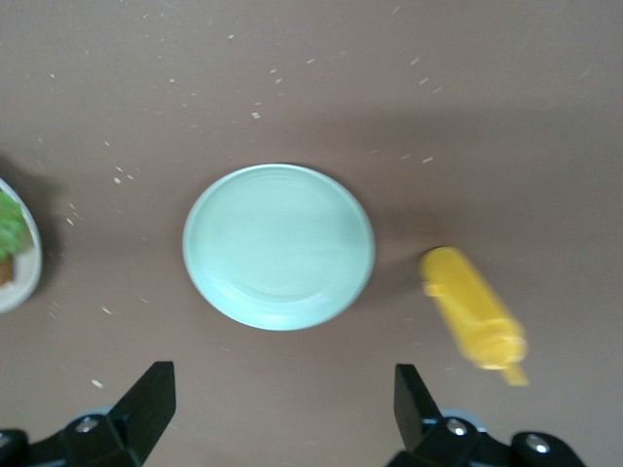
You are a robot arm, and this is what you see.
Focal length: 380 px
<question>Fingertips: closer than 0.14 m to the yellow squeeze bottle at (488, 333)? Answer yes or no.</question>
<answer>no</answer>
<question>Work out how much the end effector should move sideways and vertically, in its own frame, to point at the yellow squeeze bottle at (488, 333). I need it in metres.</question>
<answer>right by 0.154 m; down by 0.036 m</answer>
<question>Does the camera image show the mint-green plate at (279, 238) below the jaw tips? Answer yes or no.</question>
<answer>no</answer>
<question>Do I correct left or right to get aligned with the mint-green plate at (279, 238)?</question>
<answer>left</answer>
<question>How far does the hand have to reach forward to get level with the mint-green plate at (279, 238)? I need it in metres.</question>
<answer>0.262 m</answer>
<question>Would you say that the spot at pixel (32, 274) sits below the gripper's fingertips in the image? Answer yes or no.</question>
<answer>no</answer>
